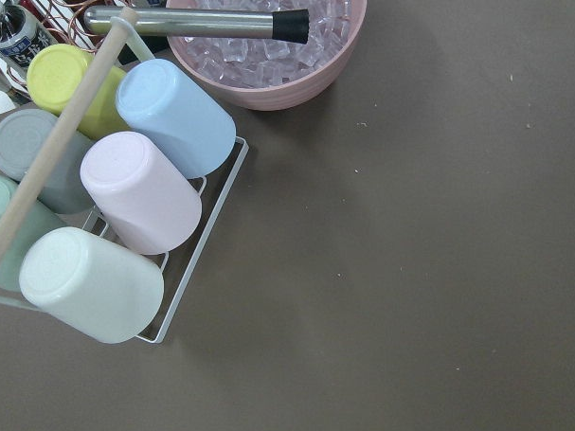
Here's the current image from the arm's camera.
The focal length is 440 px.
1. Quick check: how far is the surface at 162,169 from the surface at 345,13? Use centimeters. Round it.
About 26 centimeters.
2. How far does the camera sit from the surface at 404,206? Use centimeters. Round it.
It's 44 centimeters away.
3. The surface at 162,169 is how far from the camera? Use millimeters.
334 millimeters or so.
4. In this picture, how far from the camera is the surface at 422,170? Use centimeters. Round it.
45 centimeters.
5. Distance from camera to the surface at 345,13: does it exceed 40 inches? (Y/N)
N.
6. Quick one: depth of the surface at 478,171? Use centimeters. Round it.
Close to 44 centimeters.
